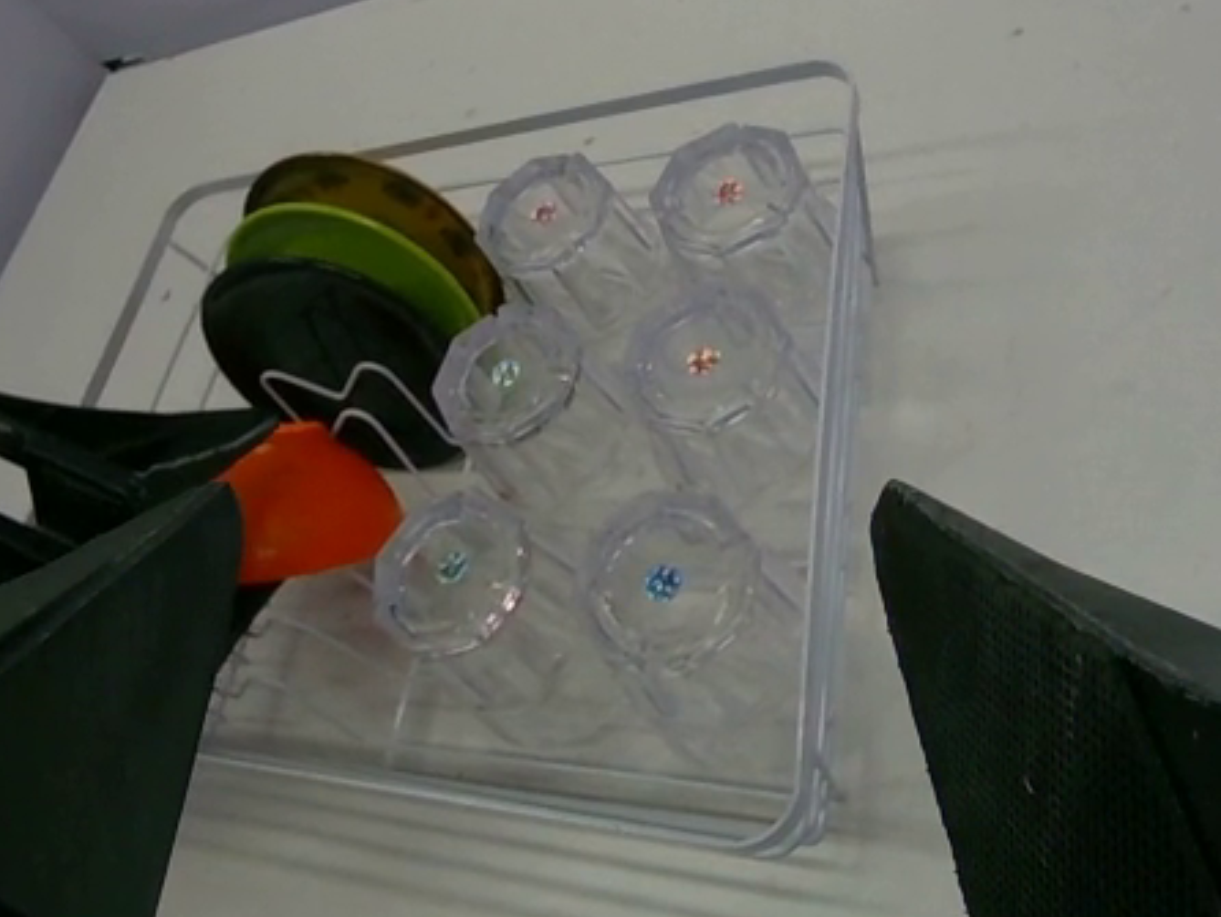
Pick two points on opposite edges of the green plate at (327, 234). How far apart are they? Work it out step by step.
True size ≈ 11.6 cm
Edge pixels: (242, 224), (467, 294)
Size in pixels = √((467 − 242)² + (294 − 224)²) = 236 px
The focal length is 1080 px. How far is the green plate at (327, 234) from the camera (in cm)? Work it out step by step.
Depth = focal length × true size ÷ size in pixels = 1080 × 11.6 ÷ 236 = 53.1 cm
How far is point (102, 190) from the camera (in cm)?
90.9
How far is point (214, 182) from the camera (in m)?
0.777
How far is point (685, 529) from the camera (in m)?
0.356
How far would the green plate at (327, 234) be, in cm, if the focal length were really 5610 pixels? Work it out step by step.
Depth = focal length × true size ÷ size in pixels = 5610 × 11.6 ÷ 236 = 275.7 cm
